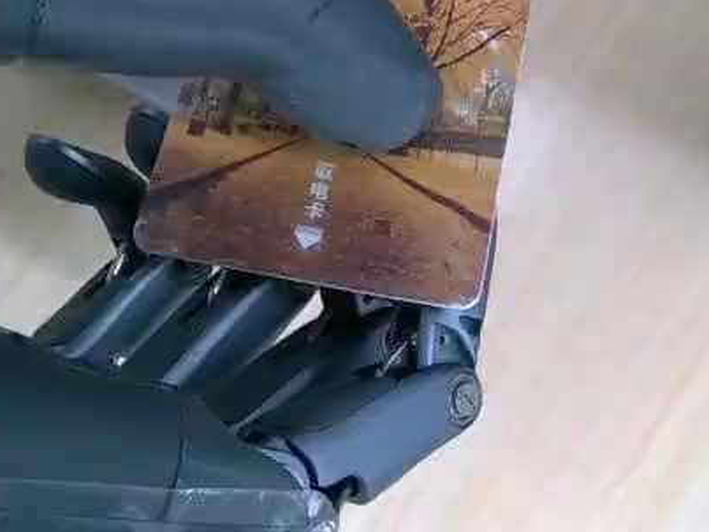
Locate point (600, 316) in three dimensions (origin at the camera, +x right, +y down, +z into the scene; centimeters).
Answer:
(8.6, 1.7, 26.0)

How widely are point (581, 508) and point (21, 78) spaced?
0.754 ft

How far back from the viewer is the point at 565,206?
0.244 meters

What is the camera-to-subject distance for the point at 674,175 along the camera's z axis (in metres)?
0.256

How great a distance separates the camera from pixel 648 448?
0.284 metres

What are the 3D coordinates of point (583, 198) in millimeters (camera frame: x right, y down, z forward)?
(76, -22, 246)

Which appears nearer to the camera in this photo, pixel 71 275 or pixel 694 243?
pixel 71 275

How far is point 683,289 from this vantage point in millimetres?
271

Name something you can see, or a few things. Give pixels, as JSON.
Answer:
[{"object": "hotel key card", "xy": [398, 221]}]

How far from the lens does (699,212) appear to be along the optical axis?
0.264 meters

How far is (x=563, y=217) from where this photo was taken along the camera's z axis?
24.5cm

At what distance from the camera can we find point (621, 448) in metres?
0.279

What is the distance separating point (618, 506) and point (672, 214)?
11.3 cm

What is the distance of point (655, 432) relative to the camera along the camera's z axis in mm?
283

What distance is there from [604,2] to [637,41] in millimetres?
18

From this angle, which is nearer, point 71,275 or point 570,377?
point 71,275
